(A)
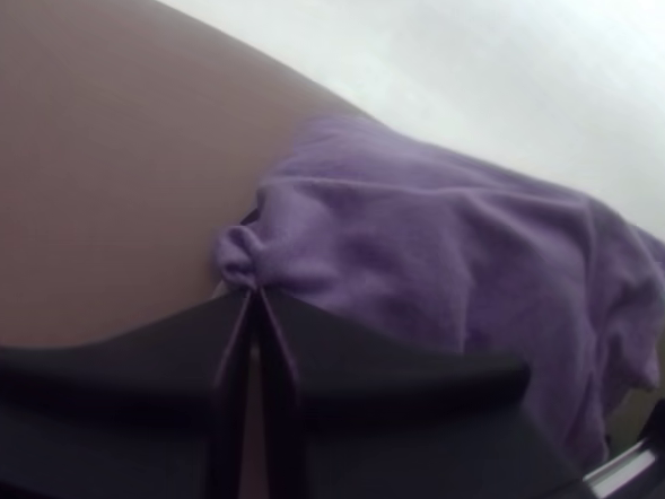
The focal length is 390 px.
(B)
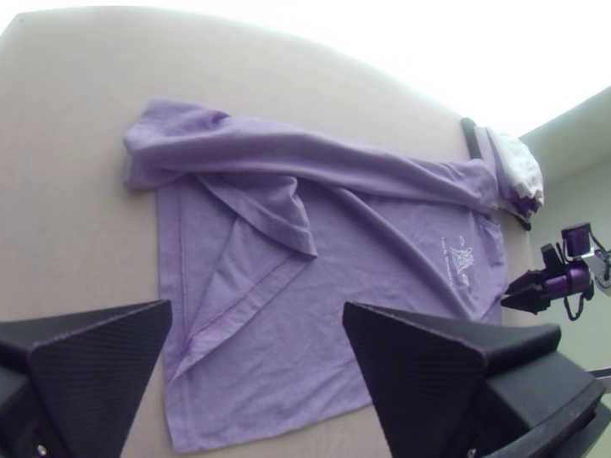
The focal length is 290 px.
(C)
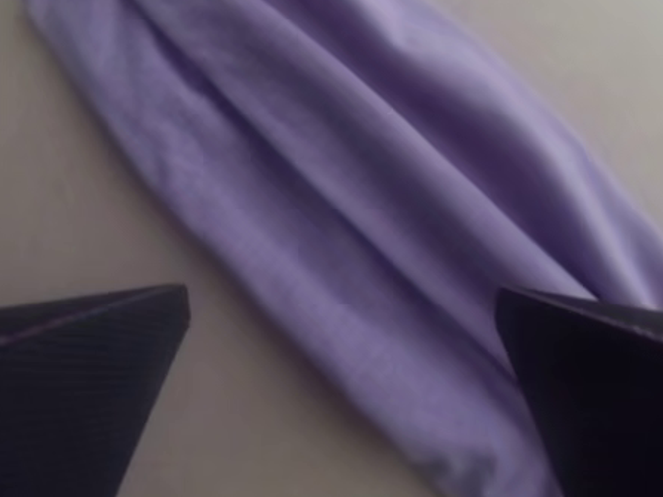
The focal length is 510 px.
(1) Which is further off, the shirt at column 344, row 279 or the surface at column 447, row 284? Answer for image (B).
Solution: the surface at column 447, row 284
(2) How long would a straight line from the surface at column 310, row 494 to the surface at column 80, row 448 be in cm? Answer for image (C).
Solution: around 17.1 cm
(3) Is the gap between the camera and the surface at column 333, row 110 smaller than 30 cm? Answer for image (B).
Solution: no
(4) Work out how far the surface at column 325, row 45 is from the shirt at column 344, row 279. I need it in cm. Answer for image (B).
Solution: around 38.0 cm
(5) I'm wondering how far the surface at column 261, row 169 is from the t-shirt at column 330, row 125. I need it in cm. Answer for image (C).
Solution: around 3.8 cm
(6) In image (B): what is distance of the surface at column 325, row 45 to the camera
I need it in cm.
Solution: around 42.4 cm
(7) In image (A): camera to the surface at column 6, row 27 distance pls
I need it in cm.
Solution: around 27.2 cm
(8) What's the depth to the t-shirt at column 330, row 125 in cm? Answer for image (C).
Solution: around 20.3 cm
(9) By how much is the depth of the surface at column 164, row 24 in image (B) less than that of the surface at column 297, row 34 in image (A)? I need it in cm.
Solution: 15.7 cm
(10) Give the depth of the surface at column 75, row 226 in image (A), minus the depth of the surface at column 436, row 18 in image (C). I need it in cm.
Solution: 4.1 cm
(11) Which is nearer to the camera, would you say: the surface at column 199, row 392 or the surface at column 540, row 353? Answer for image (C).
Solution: the surface at column 540, row 353
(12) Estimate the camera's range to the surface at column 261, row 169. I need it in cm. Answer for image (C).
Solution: around 21.9 cm
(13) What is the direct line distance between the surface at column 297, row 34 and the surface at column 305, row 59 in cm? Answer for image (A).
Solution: around 4.4 cm
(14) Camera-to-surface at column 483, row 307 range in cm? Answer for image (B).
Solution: around 44.8 cm
